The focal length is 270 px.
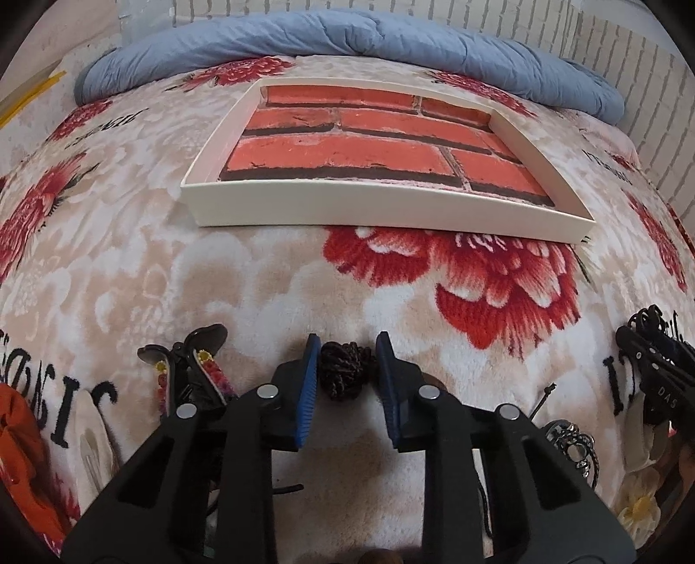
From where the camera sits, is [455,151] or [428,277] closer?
[428,277]

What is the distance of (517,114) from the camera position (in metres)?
0.39

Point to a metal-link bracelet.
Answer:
(569, 442)

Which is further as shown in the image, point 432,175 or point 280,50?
point 280,50

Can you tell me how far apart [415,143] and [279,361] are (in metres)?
0.24

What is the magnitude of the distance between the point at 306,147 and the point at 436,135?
0.505 ft

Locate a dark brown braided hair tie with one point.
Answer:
(345, 369)

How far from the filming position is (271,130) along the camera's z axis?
23.5 centimetres

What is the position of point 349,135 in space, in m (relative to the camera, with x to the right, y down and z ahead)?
(0.002, -0.138, 0.238)

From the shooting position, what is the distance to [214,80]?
0.37m

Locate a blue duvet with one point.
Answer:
(347, 39)

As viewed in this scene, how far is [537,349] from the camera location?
0.13 metres

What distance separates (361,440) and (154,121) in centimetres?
45.2

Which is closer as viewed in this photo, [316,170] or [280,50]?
[316,170]

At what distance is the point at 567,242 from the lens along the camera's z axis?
0.19m

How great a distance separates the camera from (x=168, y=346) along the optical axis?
0.375 ft

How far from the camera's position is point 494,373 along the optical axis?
0.12 m

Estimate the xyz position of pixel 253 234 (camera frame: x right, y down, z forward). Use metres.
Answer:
(-0.059, -0.026, 0.160)

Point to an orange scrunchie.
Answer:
(21, 455)

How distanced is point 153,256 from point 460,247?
0.21 metres

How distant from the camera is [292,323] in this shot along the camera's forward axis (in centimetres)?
13.1

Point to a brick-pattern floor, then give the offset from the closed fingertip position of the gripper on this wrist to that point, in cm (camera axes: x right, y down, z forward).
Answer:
[347,157], offset (0.1, -13.6, 8.2)
